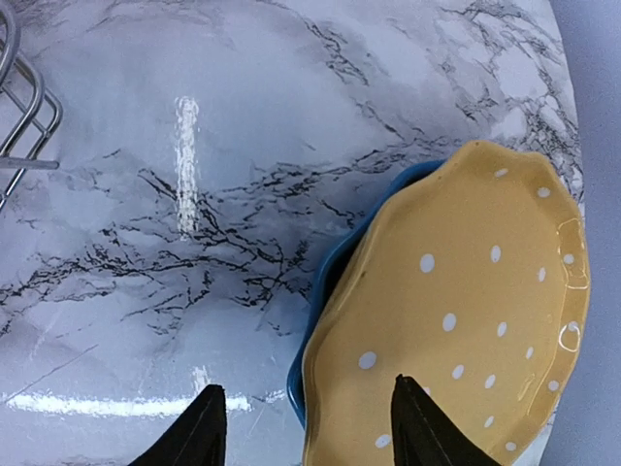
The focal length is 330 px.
> The spot at pixel [401, 237] is how far from the camera (centimeters)?
11.7
> The spot at pixel [208, 256] is how far from the camera (centimeters)?
13.6
> Estimate the camera's range to the spot at pixel [451, 338]. Measure in centimeters.
13.5
> Along the viewing direction, how far away is the spot at pixel [215, 240] (centimeters)?
13.7
> For this image, determine the depth of the spot at pixel [211, 25]. Measure in centimeters.
13.0
> What depth does the camera see the spot at pixel [431, 425] at (centimeters)?
6.5
